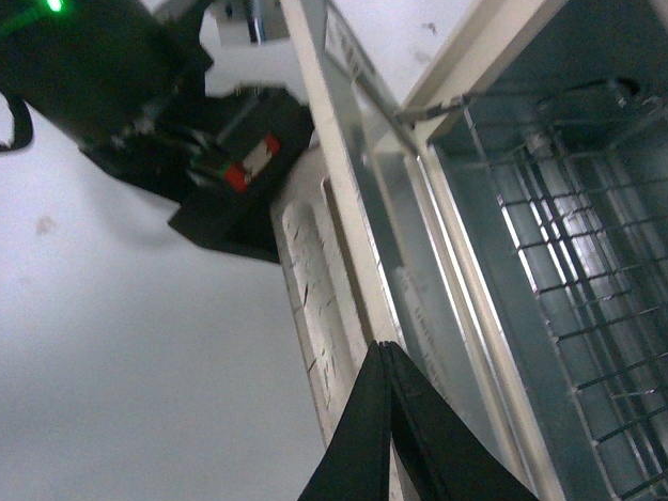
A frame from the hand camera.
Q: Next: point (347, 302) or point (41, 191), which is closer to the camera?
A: point (347, 302)
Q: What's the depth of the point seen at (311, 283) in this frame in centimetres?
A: 13.2
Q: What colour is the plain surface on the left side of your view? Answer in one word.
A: Grey
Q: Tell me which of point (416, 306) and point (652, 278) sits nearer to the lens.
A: point (416, 306)
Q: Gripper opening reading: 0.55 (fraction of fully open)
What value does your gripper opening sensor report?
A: My gripper opening reads 0.55 of fully open.
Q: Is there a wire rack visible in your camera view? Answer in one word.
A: Yes
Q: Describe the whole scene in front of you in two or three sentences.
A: A pale, box-like frame with an open interior is seen at a tilt, and a metal wire rack sits inside it on the right. On the left, a dark piece of equipment with a small green light and a red patch is blurred above a plain light grey surface. A dark, pointed gripper finger reaches in from the bottom edge.
